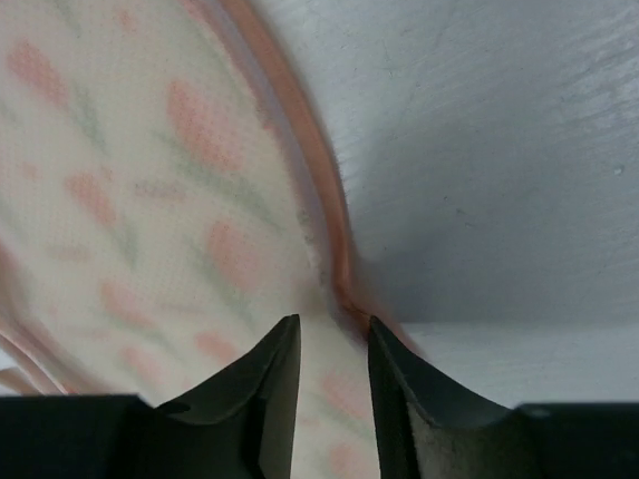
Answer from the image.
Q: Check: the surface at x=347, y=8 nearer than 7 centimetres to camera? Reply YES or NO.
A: NO
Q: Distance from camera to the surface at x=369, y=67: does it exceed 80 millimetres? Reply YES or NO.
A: YES
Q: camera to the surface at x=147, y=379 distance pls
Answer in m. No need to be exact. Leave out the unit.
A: 0.22
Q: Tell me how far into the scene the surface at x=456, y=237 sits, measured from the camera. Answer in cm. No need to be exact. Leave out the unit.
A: 13
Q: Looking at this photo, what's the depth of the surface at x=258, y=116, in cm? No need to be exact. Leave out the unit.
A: 13
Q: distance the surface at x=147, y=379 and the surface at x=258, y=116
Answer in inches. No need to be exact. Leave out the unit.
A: 6
